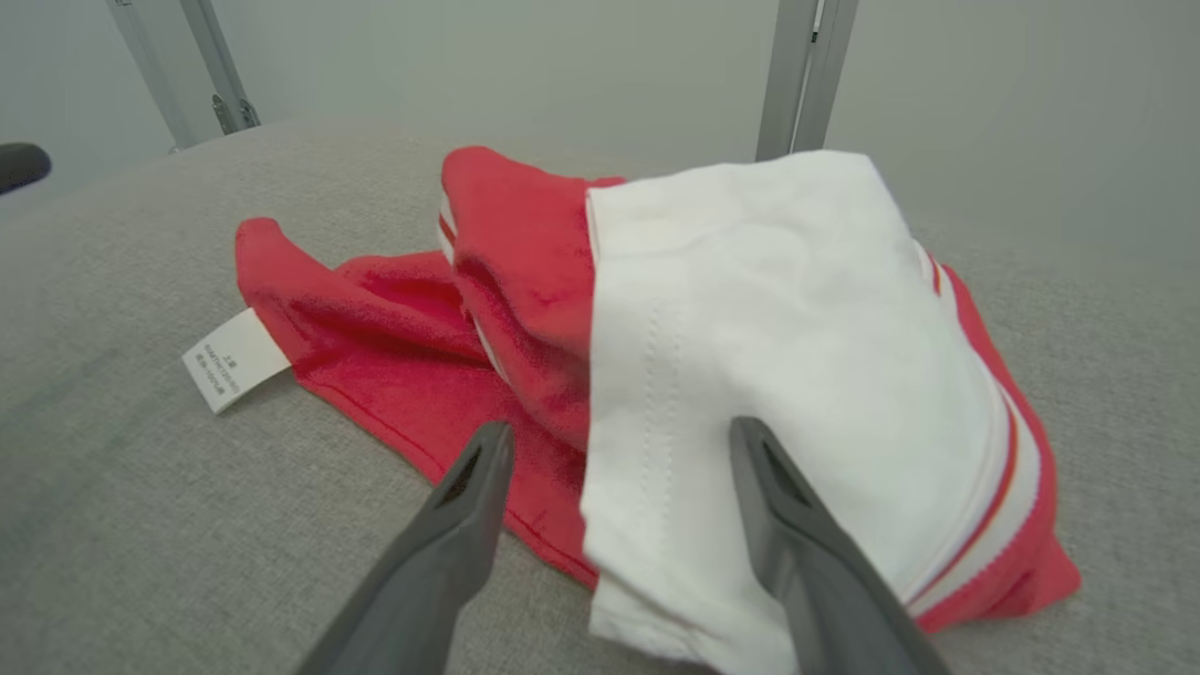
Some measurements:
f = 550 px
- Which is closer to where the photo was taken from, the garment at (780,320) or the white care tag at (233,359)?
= garment
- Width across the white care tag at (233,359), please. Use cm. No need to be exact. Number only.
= 3
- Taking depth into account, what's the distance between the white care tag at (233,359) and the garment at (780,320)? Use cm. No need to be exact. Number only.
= 19
